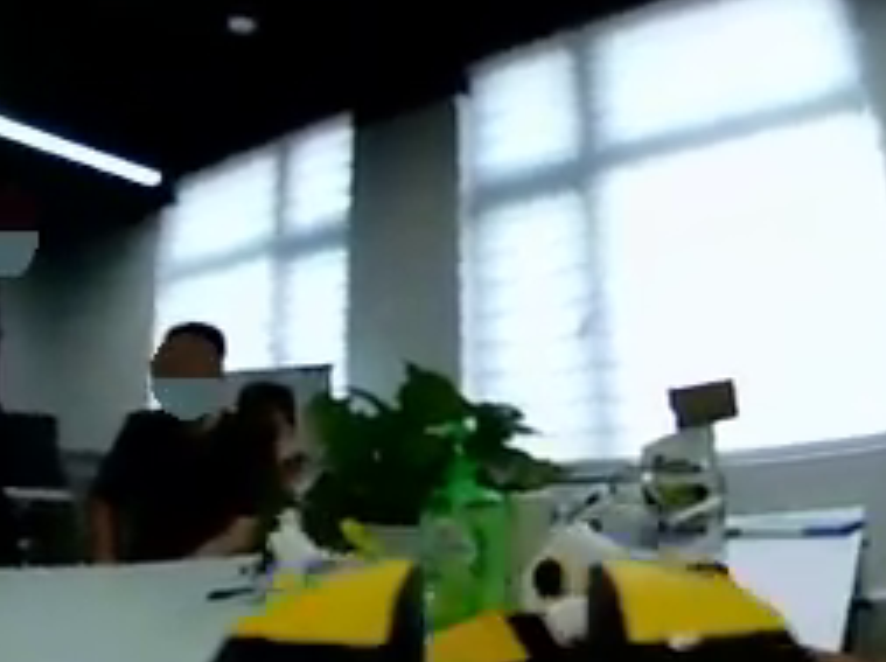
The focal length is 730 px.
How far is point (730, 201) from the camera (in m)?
2.547
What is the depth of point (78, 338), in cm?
487.2
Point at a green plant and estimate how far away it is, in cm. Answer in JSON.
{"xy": [386, 446], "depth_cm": 100.1}
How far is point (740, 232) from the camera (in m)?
2.504
